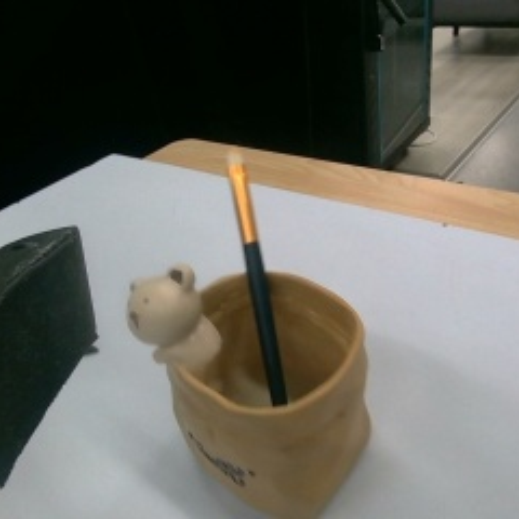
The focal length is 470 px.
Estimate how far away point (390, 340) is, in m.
0.265
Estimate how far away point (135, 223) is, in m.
0.412
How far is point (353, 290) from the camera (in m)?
0.303
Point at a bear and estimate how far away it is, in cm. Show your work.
Pixel: (169, 323)
Edge pixels: (152, 277), (189, 370)
Size in pixels = sqrt((189 - 152)^2 + (370 - 277)^2) = 100 px
Real size ≈ 3.5 cm
Distance from the camera = focal length * real size / size in pixels = 470 * 3.5 / 100 = 16.4 cm
